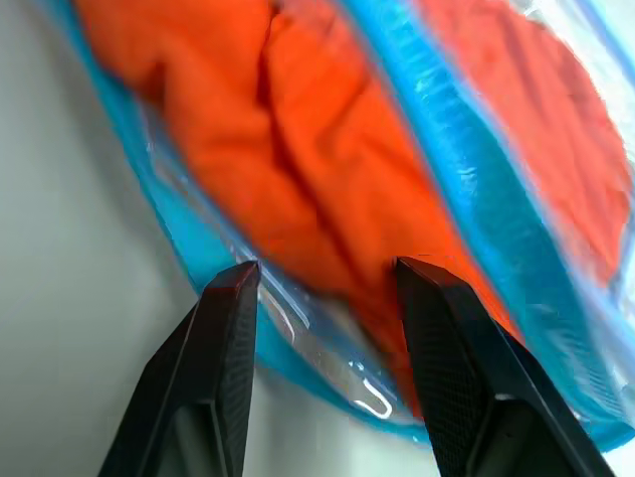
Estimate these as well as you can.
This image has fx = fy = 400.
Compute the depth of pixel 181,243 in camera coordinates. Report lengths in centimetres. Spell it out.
Ten centimetres.
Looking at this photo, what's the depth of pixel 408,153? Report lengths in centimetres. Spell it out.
Eleven centimetres.
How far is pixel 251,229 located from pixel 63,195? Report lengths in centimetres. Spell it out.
Five centimetres.
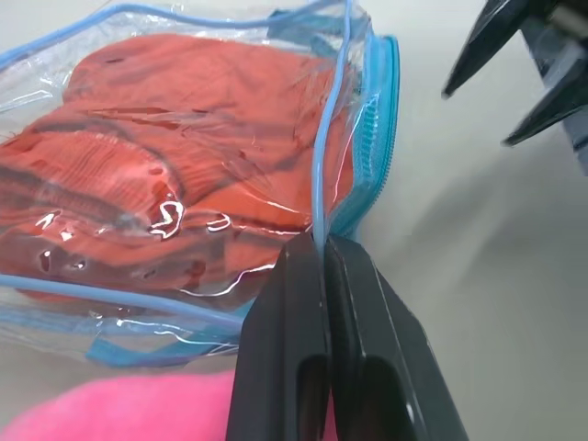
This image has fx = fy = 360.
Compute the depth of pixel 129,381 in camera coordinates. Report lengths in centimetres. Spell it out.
Nine centimetres.
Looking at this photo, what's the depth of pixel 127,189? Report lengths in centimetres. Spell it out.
Thirteen centimetres.
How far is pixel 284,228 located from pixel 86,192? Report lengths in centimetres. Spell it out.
Seven centimetres.
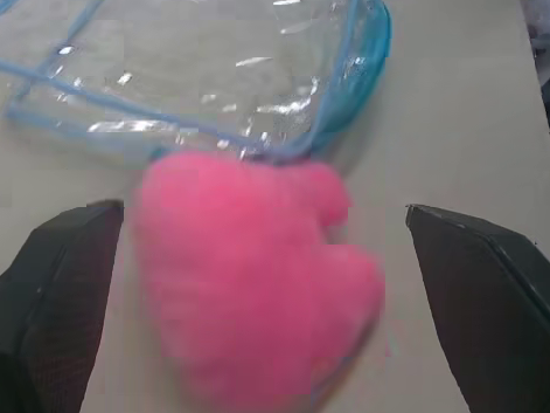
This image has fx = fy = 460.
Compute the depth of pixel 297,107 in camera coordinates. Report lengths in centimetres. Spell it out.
Twenty-three centimetres.
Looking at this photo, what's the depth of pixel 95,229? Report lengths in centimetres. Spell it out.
Eight centimetres.
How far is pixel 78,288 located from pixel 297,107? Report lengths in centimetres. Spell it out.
Eighteen centimetres.
